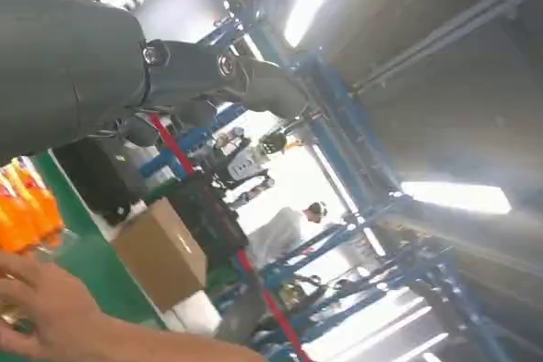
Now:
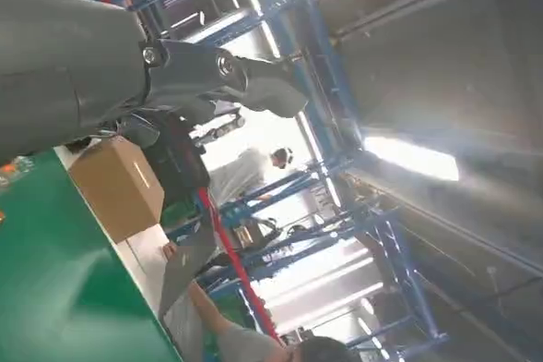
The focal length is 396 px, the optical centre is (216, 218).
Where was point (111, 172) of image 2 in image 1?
[151, 240]
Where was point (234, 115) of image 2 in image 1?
[263, 177]
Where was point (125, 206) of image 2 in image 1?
[169, 273]
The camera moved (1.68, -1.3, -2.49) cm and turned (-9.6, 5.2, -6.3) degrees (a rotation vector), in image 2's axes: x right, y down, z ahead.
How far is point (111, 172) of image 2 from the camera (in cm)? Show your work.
In image 1: (151, 240)
Lens distortion: small
Corrected for the turn = (151, 240) rotated by (9.6, -5.2, 6.3) degrees = (114, 164)
Parallax in y = 164 - 172 = -8 px, too small to triangulate
Depth ≈ 85.8 cm
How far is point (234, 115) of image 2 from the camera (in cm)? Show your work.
In image 1: (263, 177)
Lens distortion: small
Corrected for the turn = (263, 177) rotated by (9.6, -5.2, 6.3) degrees = (236, 112)
Parallax in y = 112 - 115 = -3 px, too small to triangulate
Depth ≈ 320.0 cm
